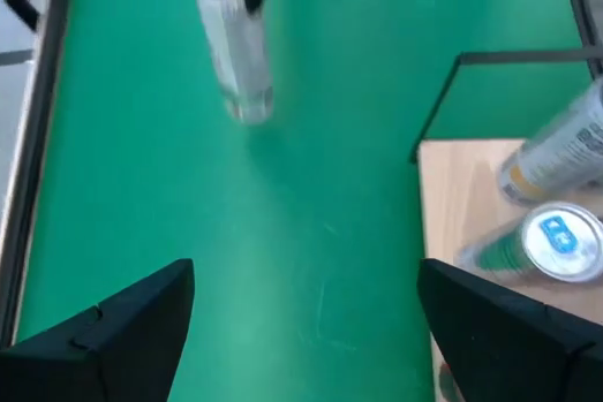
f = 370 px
1. Estimate depth: the can at (241, 58). A rough figure will do. Use a full sentence.
The depth of the can at (241, 58) is 35 centimetres.
2. Estimate depth: the canned beverage at (585, 143). A rough figure will do. Use a full sentence.
The depth of the canned beverage at (585, 143) is 26 centimetres.
3. Left of the end effector or right of it, where's the canned beverage at (585, 143)? Use a full sentence.
The side of the gripper that the canned beverage at (585, 143) is on is the right.
4. I need to point straight at the can at (241, 58). How much left/right, how much up/down? A rough figure will do. Use a full sentence.
You point straight at the can at (241, 58) after moving 4 centimetres left and 7 centimetres up.
